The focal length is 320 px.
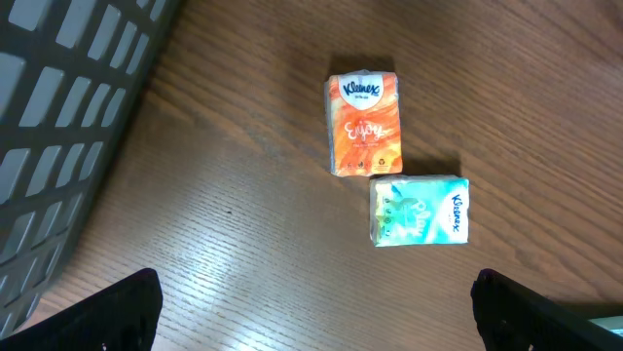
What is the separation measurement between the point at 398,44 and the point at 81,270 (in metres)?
0.315

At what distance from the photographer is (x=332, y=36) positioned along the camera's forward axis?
25.1 centimetres

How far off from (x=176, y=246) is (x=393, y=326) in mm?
199

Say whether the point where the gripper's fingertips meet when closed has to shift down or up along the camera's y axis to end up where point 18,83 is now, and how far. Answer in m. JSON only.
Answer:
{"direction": "up", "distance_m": 0.068}

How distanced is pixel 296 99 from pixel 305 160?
49 millimetres

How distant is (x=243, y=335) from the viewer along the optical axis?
0.882 feet

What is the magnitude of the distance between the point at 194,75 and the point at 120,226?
0.134 metres

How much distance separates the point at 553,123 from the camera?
0.897 feet

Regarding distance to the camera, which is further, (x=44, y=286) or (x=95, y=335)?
(x=44, y=286)

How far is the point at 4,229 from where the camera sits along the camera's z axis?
5.86 inches

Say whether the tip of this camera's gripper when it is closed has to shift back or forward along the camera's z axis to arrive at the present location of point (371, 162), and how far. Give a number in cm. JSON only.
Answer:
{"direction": "forward", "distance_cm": 13.8}

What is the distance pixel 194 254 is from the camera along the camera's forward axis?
25.9cm

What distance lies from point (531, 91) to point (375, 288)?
8.53 inches

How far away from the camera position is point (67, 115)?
6.18 inches

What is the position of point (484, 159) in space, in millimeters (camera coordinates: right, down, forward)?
(147, -15, 271)

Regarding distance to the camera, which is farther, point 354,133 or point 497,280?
point 354,133

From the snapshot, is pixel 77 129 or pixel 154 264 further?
pixel 154 264

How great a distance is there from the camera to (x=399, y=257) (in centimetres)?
27.4

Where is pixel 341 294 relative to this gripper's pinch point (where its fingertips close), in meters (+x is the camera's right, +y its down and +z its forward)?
(0.024, 0.068, 0.177)

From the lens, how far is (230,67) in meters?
0.247

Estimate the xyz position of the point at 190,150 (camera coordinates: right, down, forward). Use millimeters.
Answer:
(-98, -21, 250)

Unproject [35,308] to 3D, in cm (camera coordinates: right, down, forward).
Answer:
(-22.0, 10.4, 24.7)

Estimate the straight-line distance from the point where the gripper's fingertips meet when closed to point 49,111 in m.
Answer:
0.141

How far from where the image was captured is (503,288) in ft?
0.261

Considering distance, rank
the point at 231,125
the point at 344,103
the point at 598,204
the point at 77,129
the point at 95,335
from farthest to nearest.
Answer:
1. the point at 598,204
2. the point at 231,125
3. the point at 344,103
4. the point at 77,129
5. the point at 95,335

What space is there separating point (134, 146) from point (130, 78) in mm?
60

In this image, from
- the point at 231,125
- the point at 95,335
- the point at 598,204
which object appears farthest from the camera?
the point at 598,204
